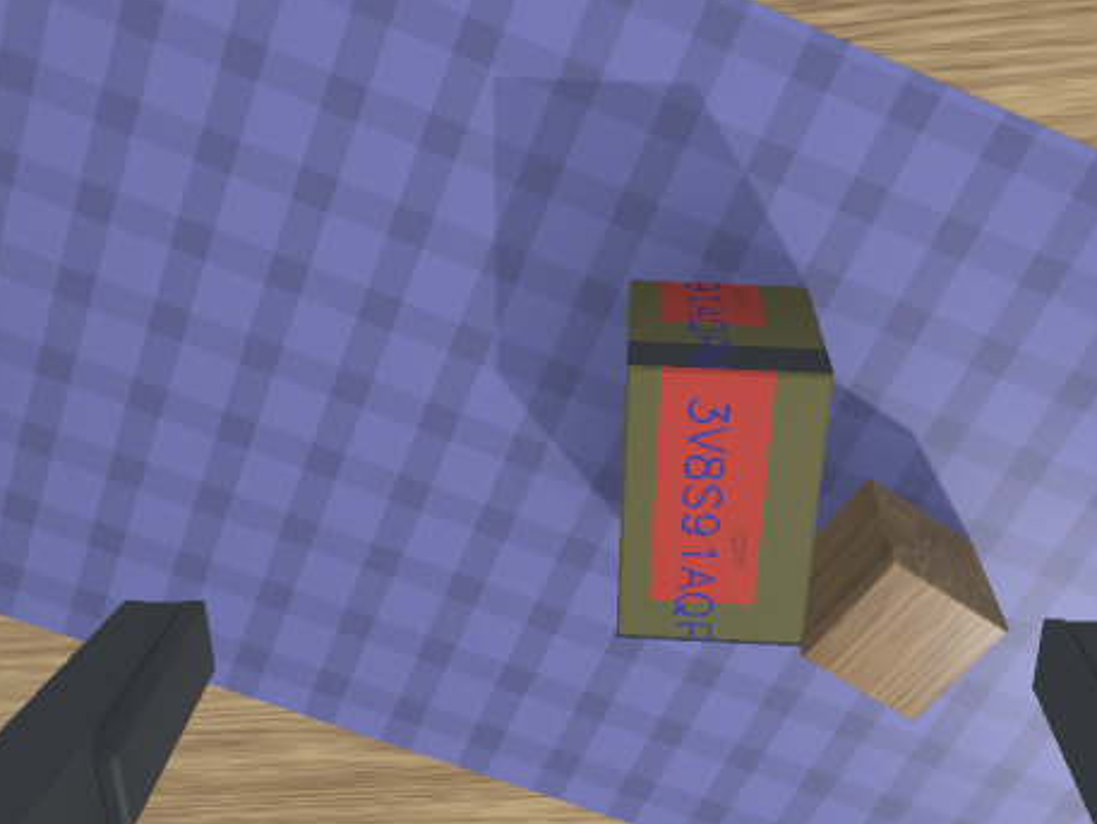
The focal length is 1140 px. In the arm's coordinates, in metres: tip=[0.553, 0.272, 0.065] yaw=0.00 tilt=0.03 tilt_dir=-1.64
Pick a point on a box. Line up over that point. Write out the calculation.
Box: at (721, 462)
Going straight down, the gripper lands at: (635, 216)
Gap right in the picture: about 0.020 m
Gap up in the picture: about -0.039 m
Picture right, in the arm's axes = (cos(yaw), sin(yaw)) = (cos(0.00), sin(0.00)) = (1.000, 0.000)
Picture up, in the arm's axes = (-sin(yaw), cos(yaw)) = (0.000, 1.000)
Move = gap right * picture right + gap up * picture up = 0.020 * (1.000, 0.000) + (-0.039) * (0.000, 1.000) = (0.020, -0.039) m
New position = tip + move = (0.553, 0.272) + (0.020, -0.039) = (0.573, 0.233) m
Length of the move = sqrt(0.020^2 + (-0.039)^2) = 0.044 m
Lined up before the move (within 0.02 m)? 0.044 >= 0.02, so no
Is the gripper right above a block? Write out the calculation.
Block: at (896, 601)
Going straight down, the gripper lands at: (635, 216)
Gap right in the picture: about 0.064 m
Gap up in the picture: about -0.084 m
Picture right, in the arm's axes = (cos(yaw), sin(yaw)) = (cos(0.00), sin(0.00)) = (1.000, 0.000)
Picture up, in the arm's axes = (-sin(yaw), cos(yaw)) = (0.000, 1.000)
Move = gap right * picture right + gap up * picture up = 0.064 * (1.000, 0.000) + (-0.084) * (0.000, 1.000) = (0.064, -0.084) m
New position = tip + move = (0.553, 0.272) + (0.064, -0.084) = (0.617, 0.188) m
Length of the move = sqrt(0.064^2 + (-0.084)^2) = 0.106 m
Lined up (within 0.02 m)? 0.106 >= 0.02, so no
